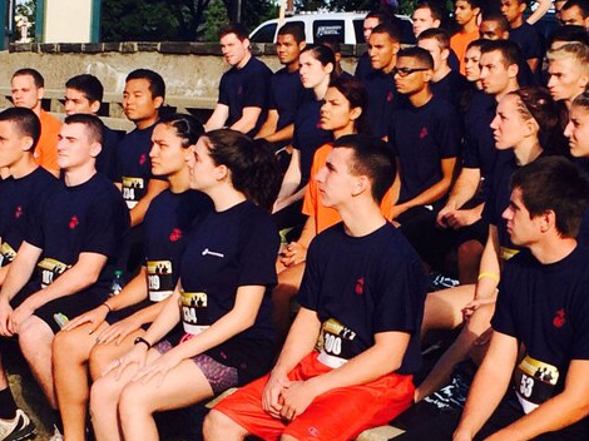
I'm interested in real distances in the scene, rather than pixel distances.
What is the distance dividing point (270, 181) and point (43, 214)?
1.45m

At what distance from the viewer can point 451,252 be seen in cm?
727

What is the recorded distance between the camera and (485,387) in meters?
4.40

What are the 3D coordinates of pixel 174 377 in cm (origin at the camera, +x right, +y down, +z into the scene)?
(-50, 65, 529)

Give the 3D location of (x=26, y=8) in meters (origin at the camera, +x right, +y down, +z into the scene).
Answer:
(-9.89, -7.85, 47.33)

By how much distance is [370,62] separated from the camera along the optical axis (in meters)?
9.60

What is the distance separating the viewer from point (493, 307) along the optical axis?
18.1 ft

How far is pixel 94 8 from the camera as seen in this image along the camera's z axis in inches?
796

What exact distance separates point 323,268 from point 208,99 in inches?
374

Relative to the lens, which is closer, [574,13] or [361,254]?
[361,254]

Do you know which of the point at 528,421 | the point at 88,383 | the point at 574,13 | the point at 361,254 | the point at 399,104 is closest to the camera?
the point at 528,421

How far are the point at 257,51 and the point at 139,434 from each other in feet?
31.9

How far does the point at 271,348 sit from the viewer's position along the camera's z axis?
5568mm

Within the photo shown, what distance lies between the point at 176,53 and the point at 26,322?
9.54 m

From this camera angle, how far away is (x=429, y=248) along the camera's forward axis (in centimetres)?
735

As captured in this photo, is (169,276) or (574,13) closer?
(169,276)

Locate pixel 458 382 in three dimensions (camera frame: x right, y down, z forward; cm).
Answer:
(67, 67, 527)

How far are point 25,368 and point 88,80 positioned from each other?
2428mm

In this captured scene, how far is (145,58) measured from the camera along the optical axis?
1583cm

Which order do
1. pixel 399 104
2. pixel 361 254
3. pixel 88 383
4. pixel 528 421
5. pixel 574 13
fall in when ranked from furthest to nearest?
pixel 574 13 → pixel 399 104 → pixel 88 383 → pixel 361 254 → pixel 528 421

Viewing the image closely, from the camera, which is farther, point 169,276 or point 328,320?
point 169,276

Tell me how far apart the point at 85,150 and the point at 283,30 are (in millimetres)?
3845

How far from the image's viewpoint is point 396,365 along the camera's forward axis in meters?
4.81
